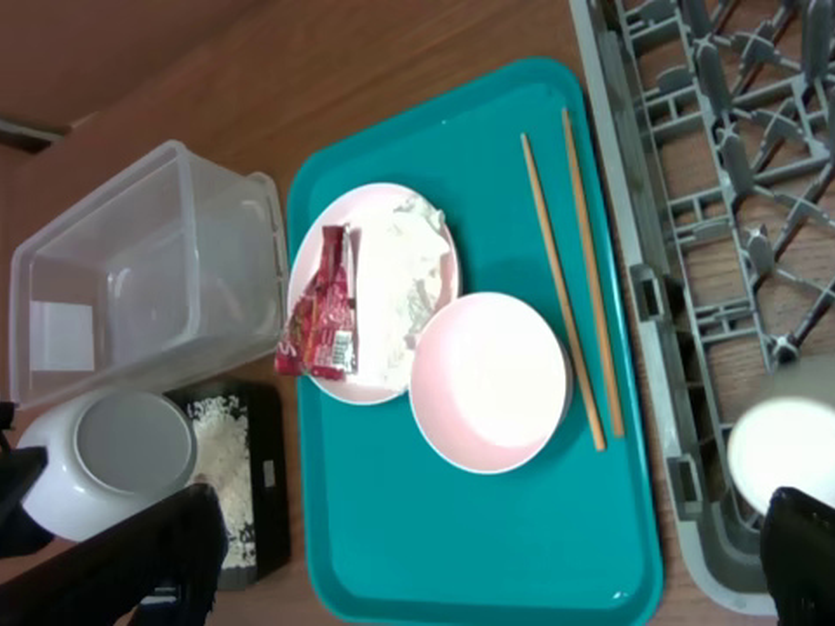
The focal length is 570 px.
[request] Sweeping a vertical line from the image's left edge toward its right, would it reach the small white cup at (x=821, y=435) before the chopstick at (x=527, y=155)? Return JSON.
[reply] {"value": "no"}
[request] Which has fewer pixel columns between it and the image's left edge: the chopstick at (x=527, y=155) or the small white cup at (x=821, y=435)? Return JSON.
[reply] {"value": "the chopstick"}
[request] With image rows numbered from the top starting at zero, is the row number of the small white cup at (x=821, y=435) smaller than that of the chopstick at (x=527, y=155)? Return JSON.
[reply] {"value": "no"}
